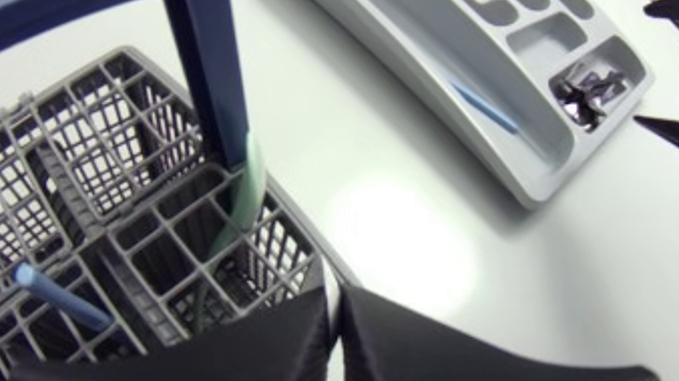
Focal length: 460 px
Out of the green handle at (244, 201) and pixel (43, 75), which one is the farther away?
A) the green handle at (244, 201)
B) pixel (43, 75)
B

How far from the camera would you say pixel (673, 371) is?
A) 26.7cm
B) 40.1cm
A

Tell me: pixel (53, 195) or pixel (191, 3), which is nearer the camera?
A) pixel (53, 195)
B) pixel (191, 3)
B

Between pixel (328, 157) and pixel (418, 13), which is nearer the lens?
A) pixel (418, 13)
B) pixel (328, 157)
B

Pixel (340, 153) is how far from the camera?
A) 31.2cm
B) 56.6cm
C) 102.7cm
A

